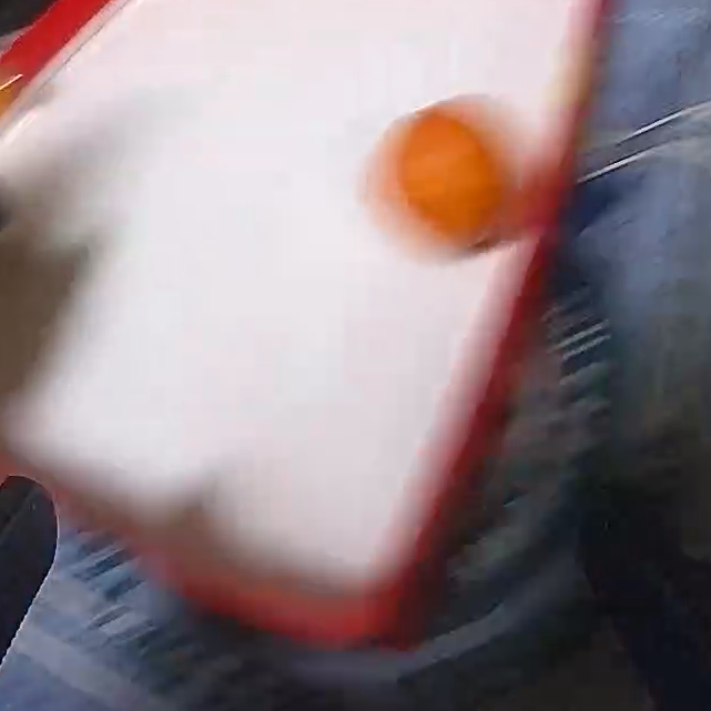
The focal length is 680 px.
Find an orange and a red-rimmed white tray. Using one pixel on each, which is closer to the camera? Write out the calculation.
Orange: at (446, 174), depth ≈ 13.6 cm
Red-rimmed white tray: at (200, 334), depth ≈ 17.1 cm
Compare the depths: 13.6 < 17.1
Closer: orange
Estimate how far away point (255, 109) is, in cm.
22.3
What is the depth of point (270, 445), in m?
0.14
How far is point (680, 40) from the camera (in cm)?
18.1
